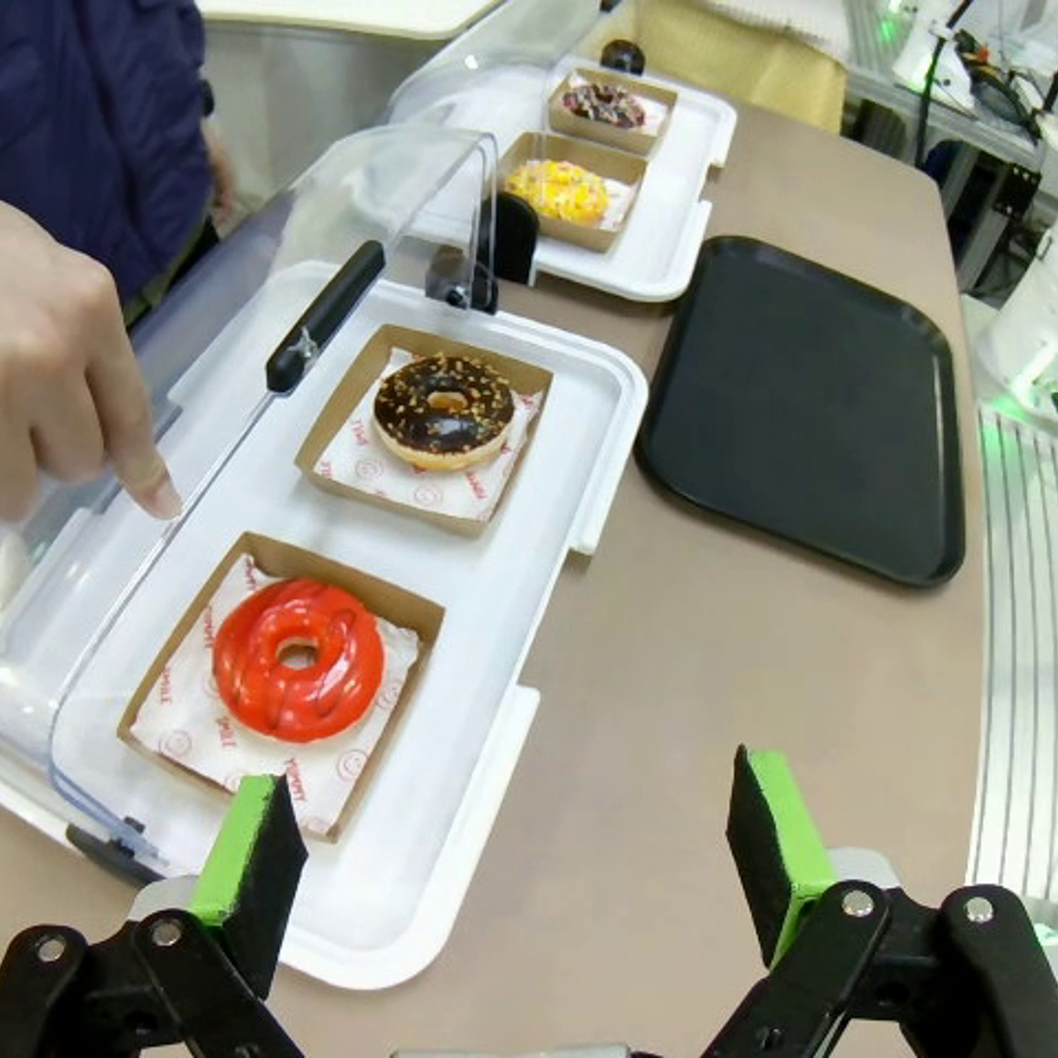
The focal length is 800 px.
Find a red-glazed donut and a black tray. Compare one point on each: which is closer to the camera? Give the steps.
Red-glazed donut: at (287, 704), depth ≈ 39.3 cm
Black tray: at (801, 406), depth ≈ 59.1 cm
Depths: 39.3 < 59.1
Closer to the camera: red-glazed donut
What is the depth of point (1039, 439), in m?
0.78
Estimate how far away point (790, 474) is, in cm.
55.1
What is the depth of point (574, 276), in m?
0.63
